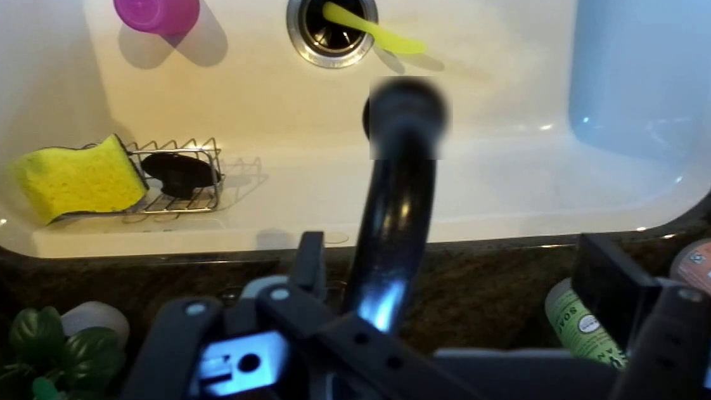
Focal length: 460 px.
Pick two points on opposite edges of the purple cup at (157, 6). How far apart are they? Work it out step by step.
Actual span ≈ 10.1 cm
Endpoints: (114, 6), (199, 6)
Apparent span = 199 − 114 = 85 px
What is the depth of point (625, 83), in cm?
51.4
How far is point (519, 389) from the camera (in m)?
0.09
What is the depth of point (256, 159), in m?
0.62
